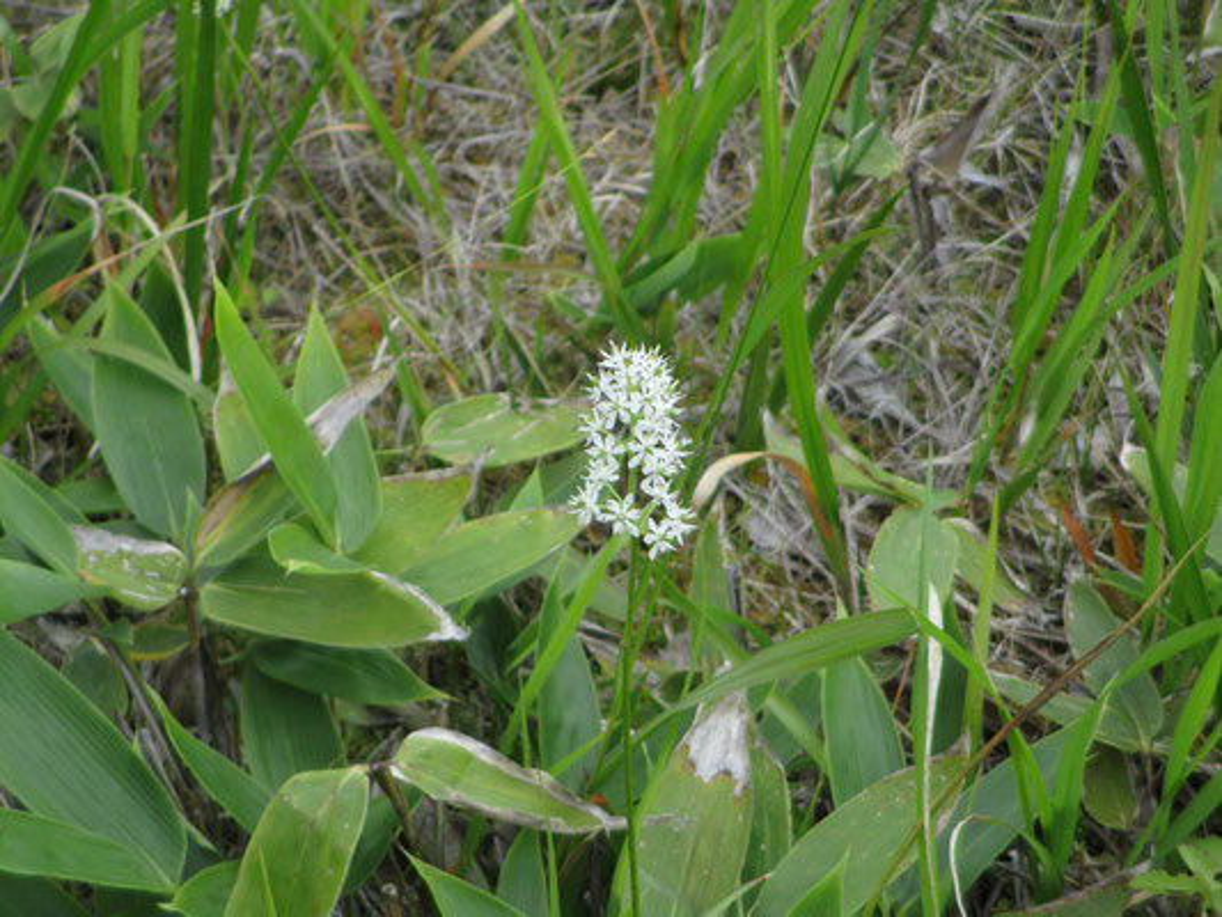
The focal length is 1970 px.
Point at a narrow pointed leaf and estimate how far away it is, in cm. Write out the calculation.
Location: (276, 418)
Edges: (216, 287), (333, 533)
Apparent span = √((333 − 216)² + (533 − 287)²) = 272 px
Physical span ≈ 8.6 cm
Depth = focal length × physical span / apparent span = 1970 × 8.6 / 272 = 62.3 cm
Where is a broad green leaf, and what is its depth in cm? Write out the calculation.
Location: (324, 606)
Edges: (200, 592), (464, 631)
Apparent span = √((464 − 200)² + (631 − 592)²) = 267 px
Physical span ≈ 8.4 cm
Depth = focal length × physical span / apparent span = 1970 × 8.4 / 267 = 62.0 cm
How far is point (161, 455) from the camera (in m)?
0.681
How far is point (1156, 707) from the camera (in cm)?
64.0
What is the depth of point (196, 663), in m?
0.651
